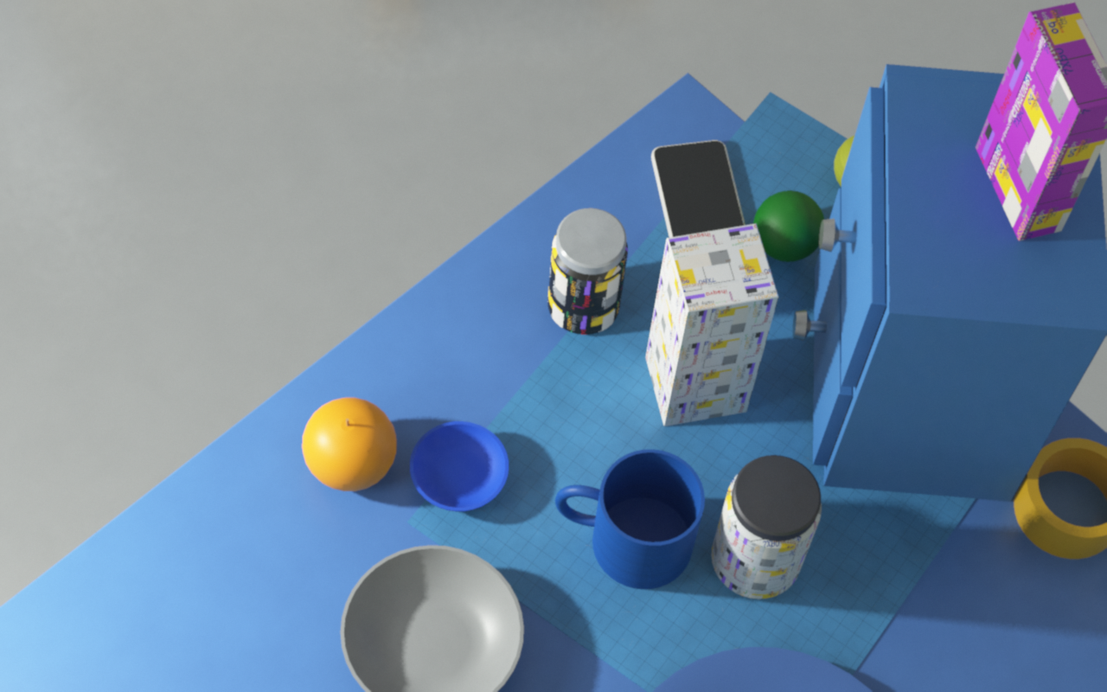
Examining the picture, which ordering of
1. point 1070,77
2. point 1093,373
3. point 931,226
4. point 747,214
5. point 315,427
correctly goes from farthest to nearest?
point 1093,373
point 747,214
point 315,427
point 931,226
point 1070,77

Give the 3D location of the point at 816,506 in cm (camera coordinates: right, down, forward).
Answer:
(21.5, 13.1, 171.6)

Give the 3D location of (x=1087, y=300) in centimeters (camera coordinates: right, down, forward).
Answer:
(41.0, -3.5, 161.4)

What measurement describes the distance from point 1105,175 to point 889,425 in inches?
48.23

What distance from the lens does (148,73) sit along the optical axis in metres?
2.864

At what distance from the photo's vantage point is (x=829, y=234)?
1714 millimetres

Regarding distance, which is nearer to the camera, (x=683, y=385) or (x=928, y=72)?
(x=928, y=72)

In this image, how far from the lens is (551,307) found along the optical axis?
192.9 centimetres

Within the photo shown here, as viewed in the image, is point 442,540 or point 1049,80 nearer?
point 1049,80

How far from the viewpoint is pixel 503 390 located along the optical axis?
190.9 cm

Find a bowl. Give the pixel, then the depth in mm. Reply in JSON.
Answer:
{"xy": [458, 466], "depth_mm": 1865}

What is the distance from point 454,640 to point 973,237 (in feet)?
1.809

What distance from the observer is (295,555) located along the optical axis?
1.824 m

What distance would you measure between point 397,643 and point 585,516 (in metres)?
0.195

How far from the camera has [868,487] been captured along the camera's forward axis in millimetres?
1873

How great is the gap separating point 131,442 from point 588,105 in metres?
0.774

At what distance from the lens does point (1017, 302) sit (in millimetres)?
1611

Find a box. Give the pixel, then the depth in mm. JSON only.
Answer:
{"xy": [710, 323], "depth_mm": 1740}

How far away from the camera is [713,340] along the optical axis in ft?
5.800
